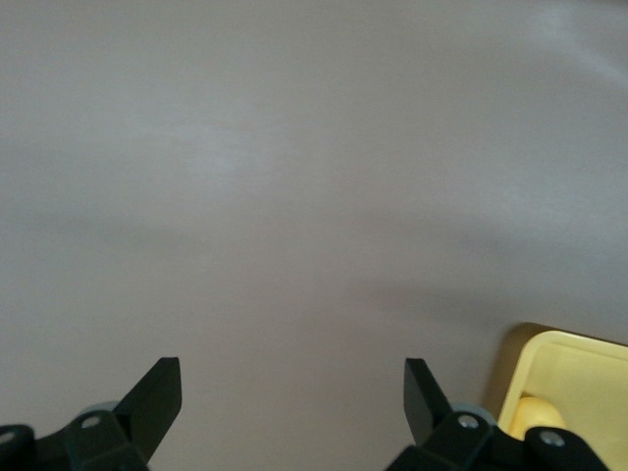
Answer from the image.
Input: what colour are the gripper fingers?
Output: the gripper fingers are black.
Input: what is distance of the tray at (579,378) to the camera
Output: 49.3 centimetres.
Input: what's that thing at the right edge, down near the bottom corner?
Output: it's a shallow yellow tray or container, partly out of view.
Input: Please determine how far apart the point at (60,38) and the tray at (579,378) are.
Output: roughly 79.8 centimetres
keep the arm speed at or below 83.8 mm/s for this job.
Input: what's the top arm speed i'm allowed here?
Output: 83.8 mm/s
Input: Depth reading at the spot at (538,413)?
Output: Roughly 46.9 centimetres.
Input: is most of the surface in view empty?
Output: yes, most of it is
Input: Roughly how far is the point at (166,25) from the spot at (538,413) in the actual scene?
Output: Roughly 66.8 centimetres.
